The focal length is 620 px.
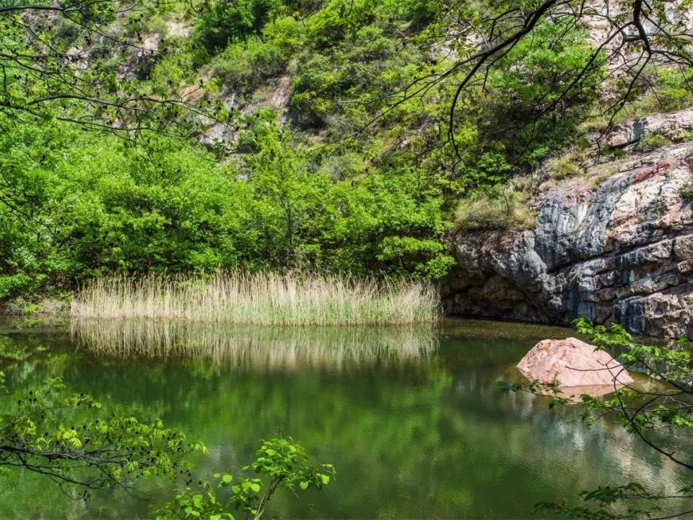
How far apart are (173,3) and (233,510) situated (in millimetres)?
3027

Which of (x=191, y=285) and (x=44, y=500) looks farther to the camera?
(x=191, y=285)

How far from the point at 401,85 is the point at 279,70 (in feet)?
31.6

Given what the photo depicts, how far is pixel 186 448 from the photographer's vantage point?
15.7 feet

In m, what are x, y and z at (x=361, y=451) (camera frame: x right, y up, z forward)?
(0.12, -1.56, 5.06)

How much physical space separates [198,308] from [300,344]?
321cm

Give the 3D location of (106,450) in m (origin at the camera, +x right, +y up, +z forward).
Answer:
(-0.91, -0.72, 2.35)

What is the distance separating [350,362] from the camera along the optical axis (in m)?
8.54

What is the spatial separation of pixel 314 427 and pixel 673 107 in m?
11.4

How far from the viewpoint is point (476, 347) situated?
9.91 meters

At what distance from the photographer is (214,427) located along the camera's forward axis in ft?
18.0

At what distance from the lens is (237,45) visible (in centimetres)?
2587

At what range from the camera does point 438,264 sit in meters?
13.9

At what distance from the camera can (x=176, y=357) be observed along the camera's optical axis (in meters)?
8.86

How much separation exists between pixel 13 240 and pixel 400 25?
13.6m

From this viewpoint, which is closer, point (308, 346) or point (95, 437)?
point (95, 437)

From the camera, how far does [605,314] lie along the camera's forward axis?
36.9 feet

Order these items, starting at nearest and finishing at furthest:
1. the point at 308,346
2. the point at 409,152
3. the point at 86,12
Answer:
the point at 86,12 < the point at 409,152 < the point at 308,346

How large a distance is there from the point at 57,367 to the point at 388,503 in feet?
18.1

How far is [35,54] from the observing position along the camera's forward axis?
3271mm

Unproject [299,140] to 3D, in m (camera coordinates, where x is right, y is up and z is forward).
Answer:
(-1.63, 4.13, 21.40)

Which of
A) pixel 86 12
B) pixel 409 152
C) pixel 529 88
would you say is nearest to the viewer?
pixel 86 12
